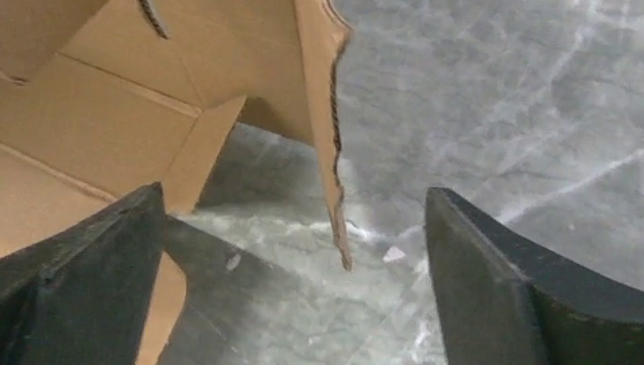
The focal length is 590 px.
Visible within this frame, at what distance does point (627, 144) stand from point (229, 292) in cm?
19.9

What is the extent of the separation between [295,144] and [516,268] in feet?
0.673

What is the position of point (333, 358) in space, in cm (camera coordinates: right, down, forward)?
(0.5, 7.8, 26.8)

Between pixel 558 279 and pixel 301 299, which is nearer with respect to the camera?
pixel 558 279

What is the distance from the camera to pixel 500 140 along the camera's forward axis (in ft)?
0.922

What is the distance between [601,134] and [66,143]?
0.263m

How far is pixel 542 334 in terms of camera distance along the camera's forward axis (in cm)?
7.4

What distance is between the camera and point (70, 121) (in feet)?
0.972

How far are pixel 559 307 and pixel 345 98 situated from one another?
22.7cm

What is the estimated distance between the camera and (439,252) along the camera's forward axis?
13.0 centimetres

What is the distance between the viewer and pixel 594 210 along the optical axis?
0.888 ft

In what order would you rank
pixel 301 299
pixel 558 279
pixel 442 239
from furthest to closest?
pixel 301 299
pixel 442 239
pixel 558 279

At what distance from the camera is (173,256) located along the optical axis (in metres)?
0.284

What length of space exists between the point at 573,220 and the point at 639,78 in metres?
0.079

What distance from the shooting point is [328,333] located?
0.270m

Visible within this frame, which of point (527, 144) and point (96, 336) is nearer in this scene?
point (96, 336)

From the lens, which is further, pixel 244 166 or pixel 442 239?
pixel 244 166

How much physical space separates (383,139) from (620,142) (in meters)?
0.112

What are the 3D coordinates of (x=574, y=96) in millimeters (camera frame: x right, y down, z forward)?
(123, -42, 282)

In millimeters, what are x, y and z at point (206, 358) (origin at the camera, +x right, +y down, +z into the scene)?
(-52, 79, 273)

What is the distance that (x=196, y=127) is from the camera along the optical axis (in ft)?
0.896

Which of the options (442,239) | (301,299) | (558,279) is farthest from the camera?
(301,299)

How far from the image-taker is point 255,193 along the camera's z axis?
28.6 cm
